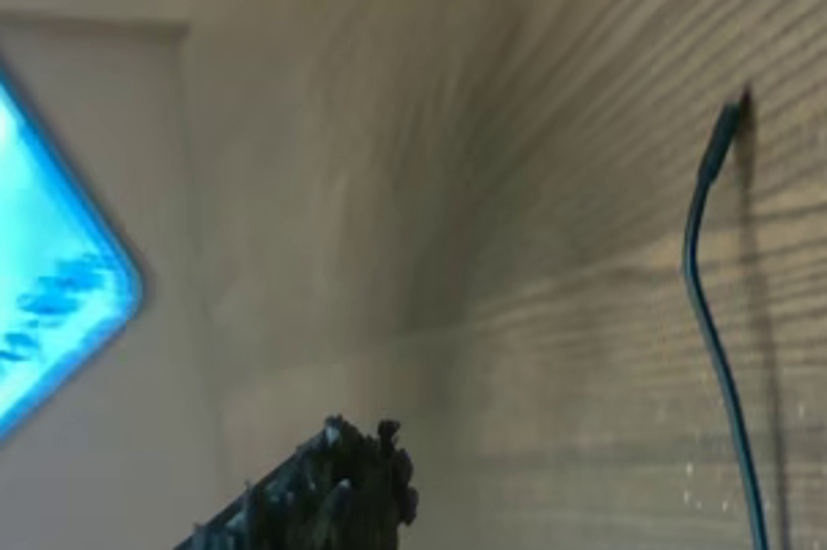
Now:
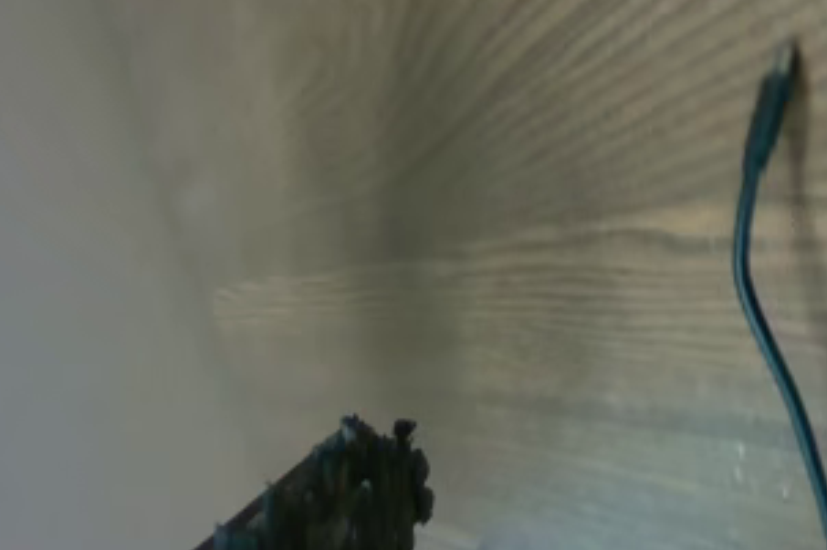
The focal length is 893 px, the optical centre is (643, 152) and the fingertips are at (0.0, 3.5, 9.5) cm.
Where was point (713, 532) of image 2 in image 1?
out of view
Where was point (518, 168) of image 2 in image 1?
[529, 226]
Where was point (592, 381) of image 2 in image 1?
[570, 426]
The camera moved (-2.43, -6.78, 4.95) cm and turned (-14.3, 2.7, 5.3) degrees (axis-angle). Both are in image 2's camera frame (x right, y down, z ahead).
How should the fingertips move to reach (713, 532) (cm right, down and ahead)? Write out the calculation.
Same point in image 1: out of view, so can't triangulate
Depth ≈ 32.2 cm
Right of the camera = (x − centre x) × depth / focal length = (713 − 643) × 32.2 / 893 = 2.5 cm
Down from the camera = (y − centre y) × depth / focal length = (532 − 152) × 32.2 / 893 = 13.7 cm
From the fingertips = (right, down, depth) − fingertips = (2.5, 13.7, 32.2) − (0.0, 3.5, 9.5) = (2.5, 10.2, 22.7) cm
Between the fingers? no
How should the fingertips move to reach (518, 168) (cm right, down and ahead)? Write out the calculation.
Same point in image 1: (529, 226)
Lens distortion: small
Without the rotation = (529, 226) rotated by (14.3, -2.7, -5.3) degrees = (482, 14)
Parallax in y = 14 − 168 = -154 px
Pixels from centre = 14 − 152 = -138 px
Depth = (focal length × move down − pixels from centre × move ahead) / parallax = (893 × (-6.78) − (-138) × 4.95) / (-154) = (-6054.54 − (-683.1)) / (-154) = -5371.44 / (-154) = 34.9 cm
Right of the camera = (x − centre x) × depth / focal length = (518 − 643) × 34.9 / 893 = -4.9 cm
Down from the camera = (y − centre y) × depth / focal length = (168 − 152) × 34.9 / 893 = 0.6 cm
From the fingertips = (right, down, depth) − fingertips = (-4.9, 0.6, 34.9) − (0.0, 3.5, 9.5) = (-4.9, -2.9, 25.4) cm
Between the fingers? no
